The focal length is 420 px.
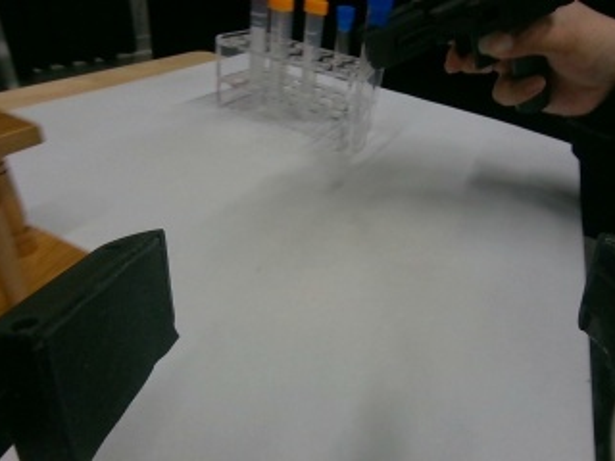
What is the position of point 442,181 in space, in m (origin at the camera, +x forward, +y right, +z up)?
(0.385, 0.128, 0.046)

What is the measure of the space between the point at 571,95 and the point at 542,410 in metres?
0.227

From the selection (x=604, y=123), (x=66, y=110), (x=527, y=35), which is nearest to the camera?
(x=527, y=35)

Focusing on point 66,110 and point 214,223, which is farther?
point 66,110

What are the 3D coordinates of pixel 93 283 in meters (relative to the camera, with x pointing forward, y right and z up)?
(0.067, -0.033, -0.008)

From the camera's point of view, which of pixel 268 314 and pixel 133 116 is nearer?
pixel 268 314

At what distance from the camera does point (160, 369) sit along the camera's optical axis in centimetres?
19.7

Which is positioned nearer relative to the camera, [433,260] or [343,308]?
[343,308]

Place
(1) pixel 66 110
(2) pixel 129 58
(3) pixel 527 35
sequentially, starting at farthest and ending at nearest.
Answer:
(2) pixel 129 58 > (1) pixel 66 110 > (3) pixel 527 35

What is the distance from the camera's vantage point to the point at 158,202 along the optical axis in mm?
306

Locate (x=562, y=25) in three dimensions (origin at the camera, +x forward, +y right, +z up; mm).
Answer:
(251, 160, 129)

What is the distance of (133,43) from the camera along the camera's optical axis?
251.3cm

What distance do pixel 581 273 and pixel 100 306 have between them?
323mm

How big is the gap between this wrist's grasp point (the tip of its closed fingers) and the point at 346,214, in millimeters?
210

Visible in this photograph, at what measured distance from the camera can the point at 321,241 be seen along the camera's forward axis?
0.951 ft

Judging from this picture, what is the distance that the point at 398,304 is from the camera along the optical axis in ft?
0.812

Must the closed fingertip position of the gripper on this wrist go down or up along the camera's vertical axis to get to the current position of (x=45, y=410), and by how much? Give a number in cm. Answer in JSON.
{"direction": "down", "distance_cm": 1.7}

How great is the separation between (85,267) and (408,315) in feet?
0.652

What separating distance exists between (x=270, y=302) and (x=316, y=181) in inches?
5.84

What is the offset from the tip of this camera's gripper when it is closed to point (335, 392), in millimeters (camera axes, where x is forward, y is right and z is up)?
(83, -4, -69)

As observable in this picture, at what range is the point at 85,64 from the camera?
2309mm

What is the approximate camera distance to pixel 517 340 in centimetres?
23.2

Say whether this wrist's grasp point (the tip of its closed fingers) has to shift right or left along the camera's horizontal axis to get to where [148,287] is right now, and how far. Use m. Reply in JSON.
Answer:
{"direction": "left", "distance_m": 0.047}

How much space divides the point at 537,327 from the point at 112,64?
8.825 ft

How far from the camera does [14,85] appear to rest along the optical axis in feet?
5.189

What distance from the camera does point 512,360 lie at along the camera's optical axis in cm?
22.1

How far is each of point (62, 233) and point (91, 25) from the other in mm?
2460
